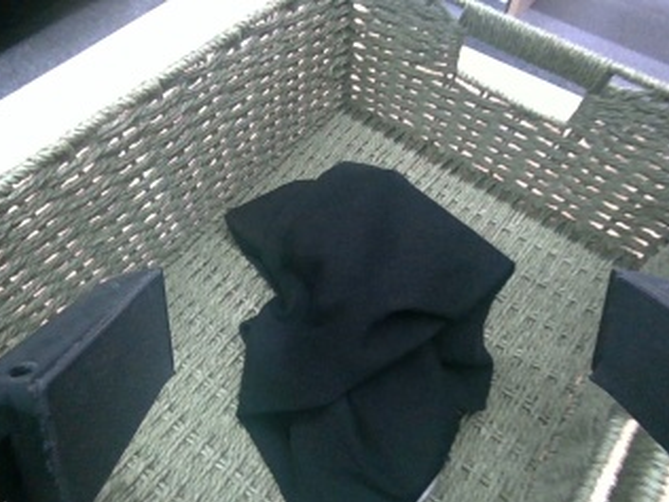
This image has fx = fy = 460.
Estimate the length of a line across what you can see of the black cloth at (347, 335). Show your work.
Real size ≈ 12.5 cm
Endpoints: (242, 335), (481, 335)
Size in pixels = 481 - 242 = 239 px
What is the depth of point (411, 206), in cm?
22.0
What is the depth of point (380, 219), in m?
0.22
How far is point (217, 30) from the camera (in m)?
0.43
